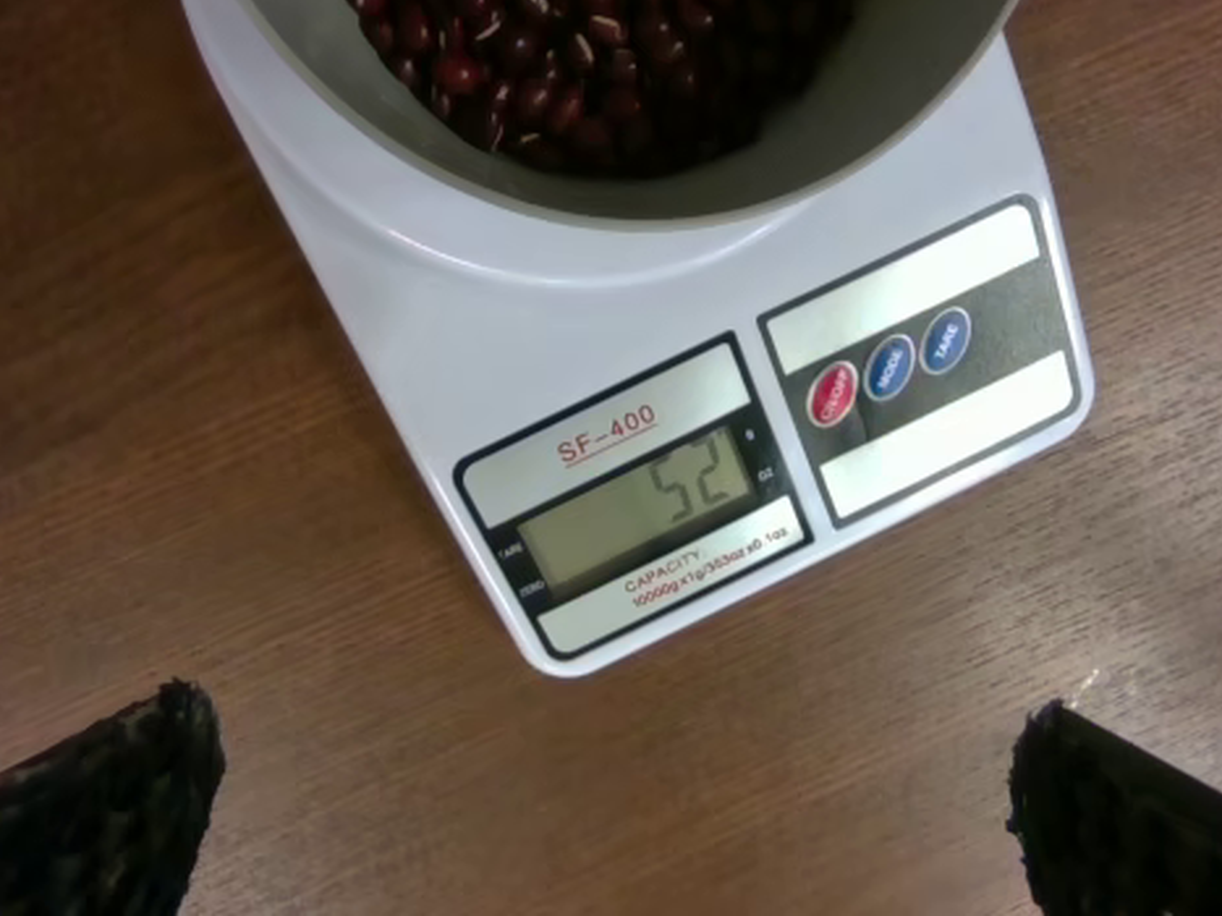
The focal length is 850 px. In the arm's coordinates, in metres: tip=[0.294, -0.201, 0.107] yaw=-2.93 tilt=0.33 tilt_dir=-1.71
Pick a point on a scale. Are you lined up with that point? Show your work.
Scale: pixel (692, 401)
Going straight down, the gripper lands at: (576, 533)
Gap right in the image ≈ 0.025 m
Gap up in the image ≈ 0.030 m
Image right, in the arm's axes = (cos(yaw), sin(yaw)) = (cos(-2.93), sin(-2.93)) = (-0.978, -0.210)
Image up, in the arm's axes = (-sin(yaw), cos(yaw)) = (0.210, -0.978)
Move = gap right × image right + gap up × image up = 0.025 × (-0.978, -0.210) + 0.030 × (0.210, -0.978) = (-0.018, -0.035) m
New position = tip + move = (0.294, -0.201) + (-0.018, -0.035) = (0.276, -0.236) m
Length of the move = √((-0.018)² + (-0.035)²) = 0.039 m
Lined up (within 0.02 m)? 0.039 ≥ 0.02, so no
